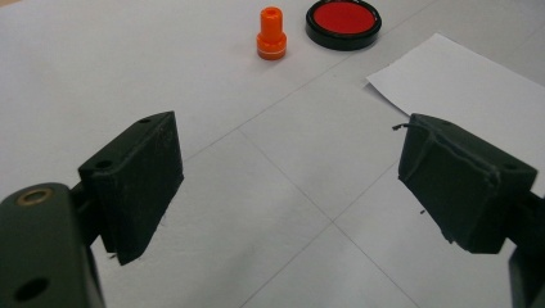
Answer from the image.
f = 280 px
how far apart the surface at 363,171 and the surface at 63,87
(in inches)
9.2 in.

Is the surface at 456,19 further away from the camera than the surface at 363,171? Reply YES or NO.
YES.

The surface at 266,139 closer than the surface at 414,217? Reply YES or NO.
NO.

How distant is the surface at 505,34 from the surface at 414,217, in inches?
8.9 in.

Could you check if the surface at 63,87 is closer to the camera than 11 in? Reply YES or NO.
YES.

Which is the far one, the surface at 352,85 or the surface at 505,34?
The surface at 505,34.

